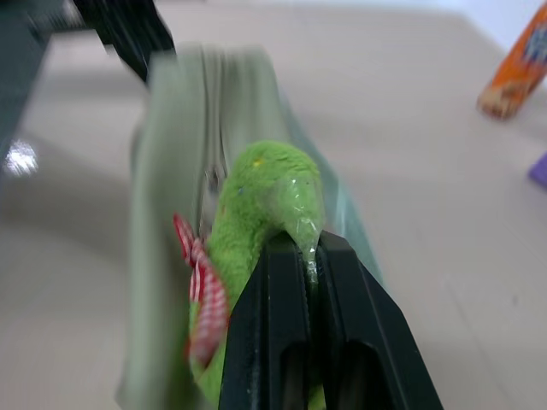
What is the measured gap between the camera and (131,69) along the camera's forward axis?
19.3 cm

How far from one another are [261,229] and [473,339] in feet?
0.844

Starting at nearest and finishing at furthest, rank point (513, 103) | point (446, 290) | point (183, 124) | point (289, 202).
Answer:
point (289, 202) < point (183, 124) < point (446, 290) < point (513, 103)

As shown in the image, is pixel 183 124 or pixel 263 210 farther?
pixel 183 124

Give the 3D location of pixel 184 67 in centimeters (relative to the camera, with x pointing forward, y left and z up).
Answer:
(15.7, 3.9, 6.4)

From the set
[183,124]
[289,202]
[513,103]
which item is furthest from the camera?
[513,103]

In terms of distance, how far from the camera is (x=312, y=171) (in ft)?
0.306

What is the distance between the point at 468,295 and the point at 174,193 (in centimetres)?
27.6

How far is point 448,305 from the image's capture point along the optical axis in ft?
0.925

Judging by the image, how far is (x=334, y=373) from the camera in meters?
0.062

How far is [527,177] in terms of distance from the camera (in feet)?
1.332

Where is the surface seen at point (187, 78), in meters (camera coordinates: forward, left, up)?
(0.155, 0.037, 0.059)

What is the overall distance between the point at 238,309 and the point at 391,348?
0.028 metres

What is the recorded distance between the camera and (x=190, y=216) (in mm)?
133

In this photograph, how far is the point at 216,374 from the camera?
0.082 m

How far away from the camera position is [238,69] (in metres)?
0.161

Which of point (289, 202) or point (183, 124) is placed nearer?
point (289, 202)

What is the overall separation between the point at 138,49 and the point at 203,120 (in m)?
0.078

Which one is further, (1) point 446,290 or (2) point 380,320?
(1) point 446,290

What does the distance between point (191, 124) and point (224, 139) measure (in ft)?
0.051

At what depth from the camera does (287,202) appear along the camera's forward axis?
8.6cm

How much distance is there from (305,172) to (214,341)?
1.96 inches

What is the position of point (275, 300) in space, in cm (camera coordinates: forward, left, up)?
(6.3, -0.1, -1.8)
